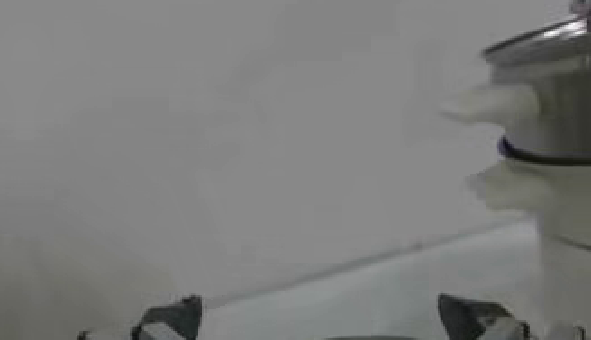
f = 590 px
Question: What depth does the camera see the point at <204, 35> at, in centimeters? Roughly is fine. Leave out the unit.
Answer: 70

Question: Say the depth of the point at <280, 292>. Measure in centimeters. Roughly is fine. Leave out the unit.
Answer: 72

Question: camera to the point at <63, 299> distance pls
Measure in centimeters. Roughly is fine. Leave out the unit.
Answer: 77

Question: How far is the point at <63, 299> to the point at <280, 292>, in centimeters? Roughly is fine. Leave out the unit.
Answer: 29

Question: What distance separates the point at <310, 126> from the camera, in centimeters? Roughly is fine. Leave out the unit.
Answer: 71

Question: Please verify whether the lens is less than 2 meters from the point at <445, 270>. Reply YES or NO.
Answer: YES

